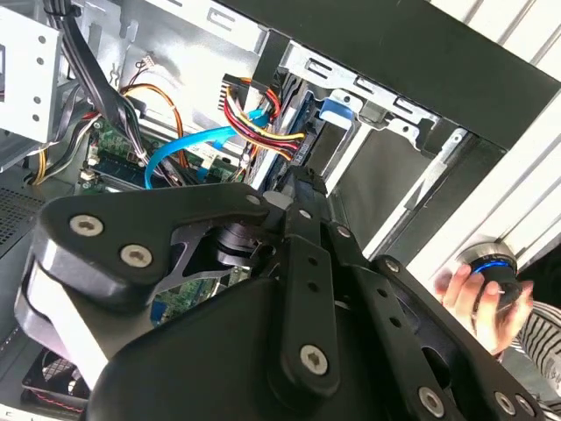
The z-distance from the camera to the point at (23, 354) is 0.359 metres.
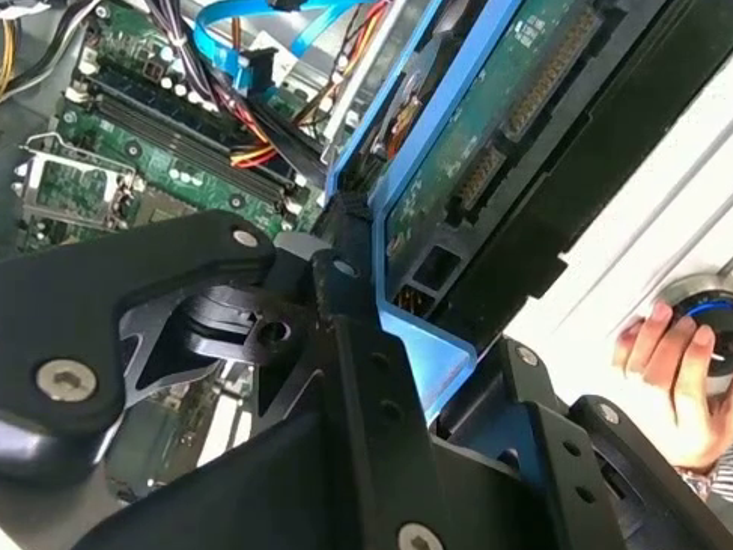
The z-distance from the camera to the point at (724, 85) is 0.388 metres.
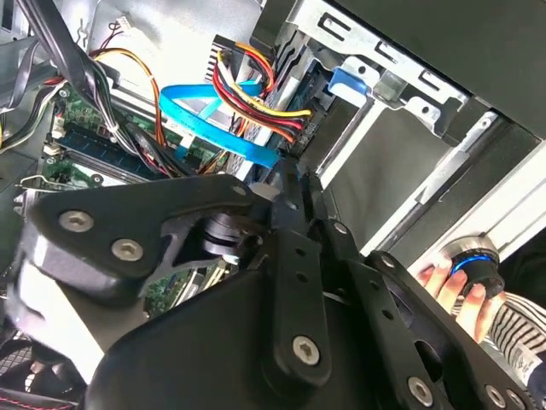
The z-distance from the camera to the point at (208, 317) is 0.069 metres.
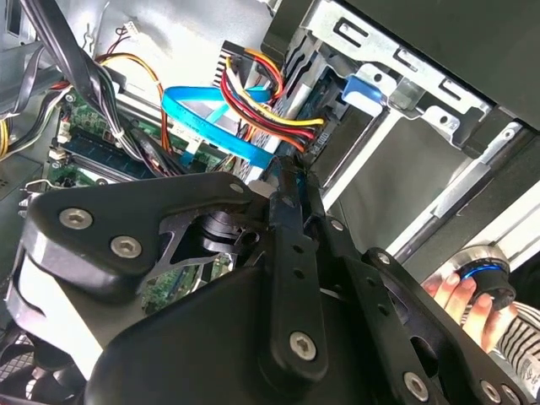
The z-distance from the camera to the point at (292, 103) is 0.151 metres.
